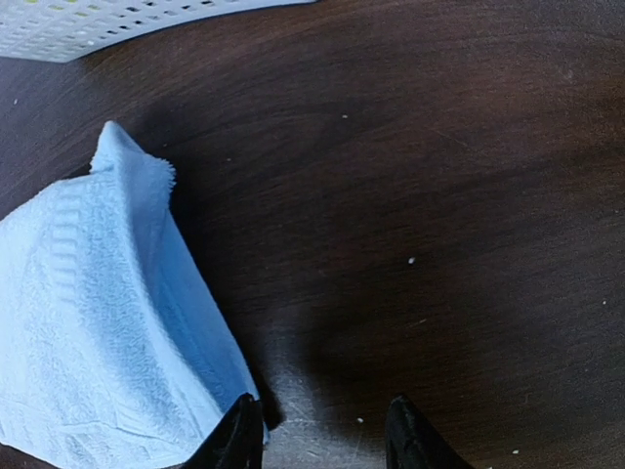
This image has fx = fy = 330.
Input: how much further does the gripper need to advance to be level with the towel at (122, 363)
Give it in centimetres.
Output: Roughly 1.3 centimetres
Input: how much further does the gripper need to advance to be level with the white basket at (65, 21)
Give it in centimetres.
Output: Roughly 6.6 centimetres
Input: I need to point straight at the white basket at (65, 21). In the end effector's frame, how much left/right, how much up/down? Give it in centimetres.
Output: 11.7 centimetres left; 13.5 centimetres up
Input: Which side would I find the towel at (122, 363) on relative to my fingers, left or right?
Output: Left
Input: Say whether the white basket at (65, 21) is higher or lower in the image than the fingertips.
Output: Higher
